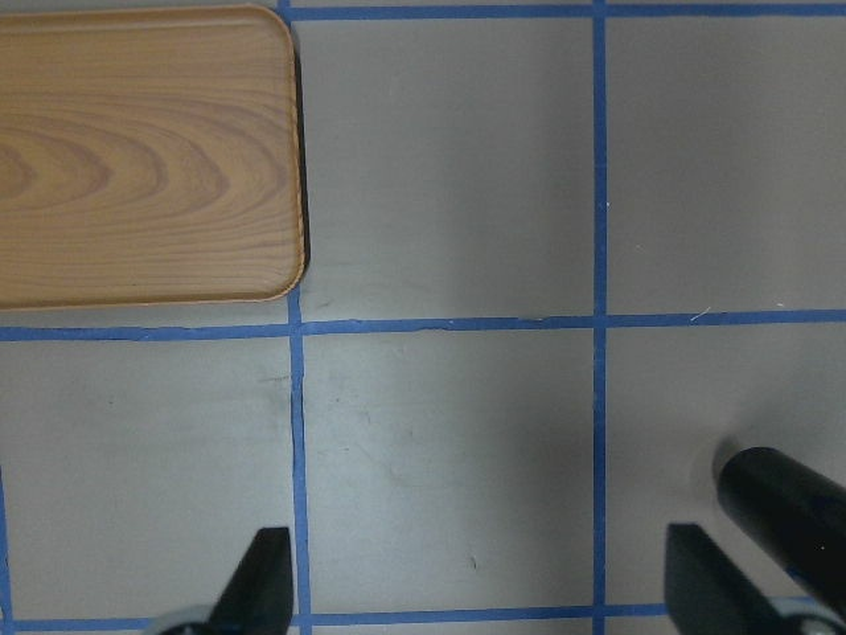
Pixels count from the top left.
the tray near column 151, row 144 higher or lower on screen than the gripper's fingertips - higher
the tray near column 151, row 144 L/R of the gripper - left
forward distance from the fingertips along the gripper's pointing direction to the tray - 32.7 centimetres
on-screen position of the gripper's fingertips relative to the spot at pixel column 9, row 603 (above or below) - above
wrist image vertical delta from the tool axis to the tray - up 15.8 centimetres
